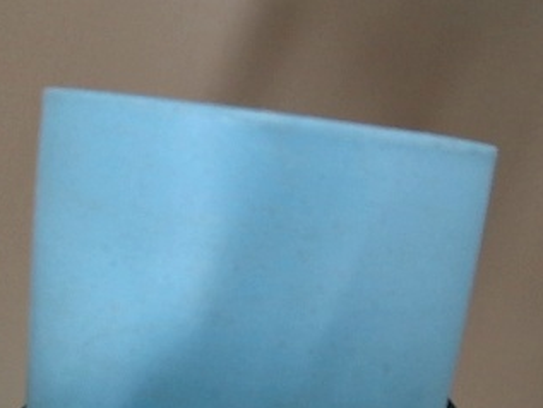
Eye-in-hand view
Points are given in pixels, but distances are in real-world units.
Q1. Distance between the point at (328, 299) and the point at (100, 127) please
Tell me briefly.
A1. I'd say 3.6 cm.

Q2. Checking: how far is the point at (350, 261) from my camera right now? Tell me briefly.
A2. I'd estimate 8.5 cm.

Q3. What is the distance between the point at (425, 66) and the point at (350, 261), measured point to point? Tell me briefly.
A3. Close to 45.5 cm.

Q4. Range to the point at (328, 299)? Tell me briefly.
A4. Close to 8.5 cm.

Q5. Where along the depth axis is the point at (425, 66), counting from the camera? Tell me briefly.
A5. Close to 51.1 cm.

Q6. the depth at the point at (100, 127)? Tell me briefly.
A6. The depth is 8.3 cm.

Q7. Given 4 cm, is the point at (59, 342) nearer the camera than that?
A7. no

